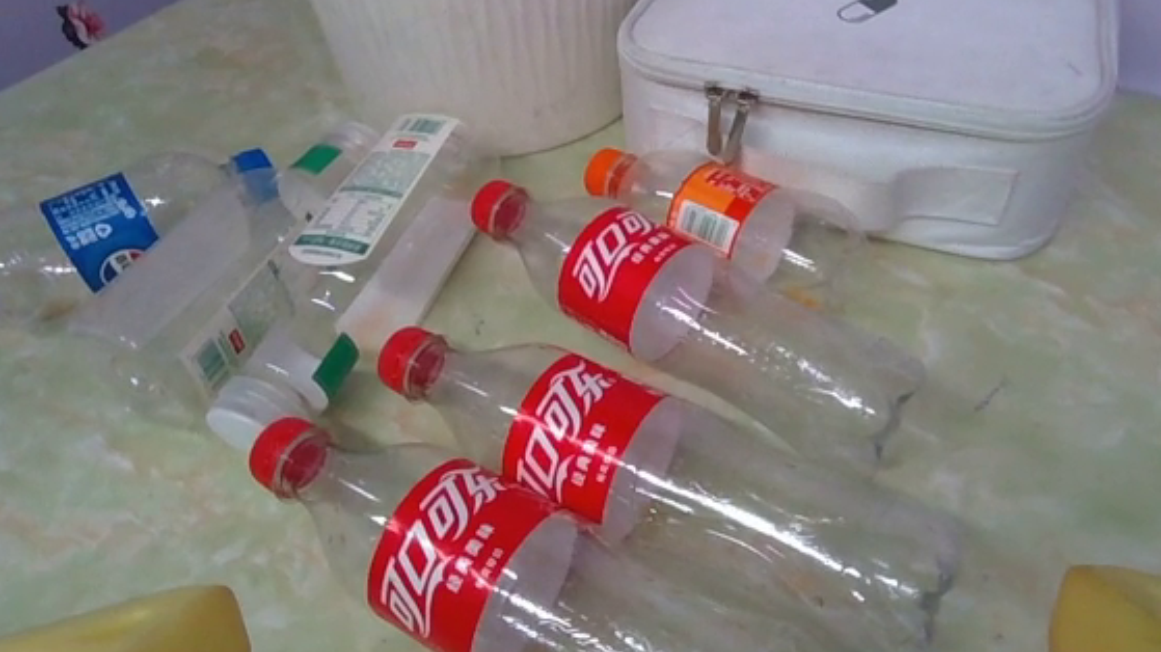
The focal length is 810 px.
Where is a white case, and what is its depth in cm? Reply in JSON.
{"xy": [923, 75], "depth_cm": 40.0}
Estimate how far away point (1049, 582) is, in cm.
30.7
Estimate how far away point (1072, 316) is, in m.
0.403
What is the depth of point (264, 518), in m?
0.344
